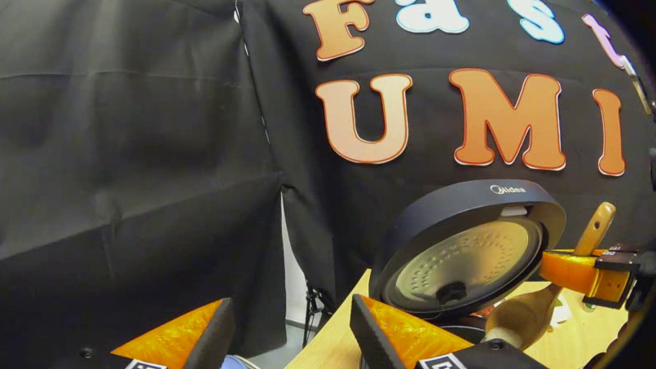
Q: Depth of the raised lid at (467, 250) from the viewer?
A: 26.0 centimetres
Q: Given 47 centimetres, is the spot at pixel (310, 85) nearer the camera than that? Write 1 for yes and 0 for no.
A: 0
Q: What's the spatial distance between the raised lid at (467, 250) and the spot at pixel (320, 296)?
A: 114.1 centimetres
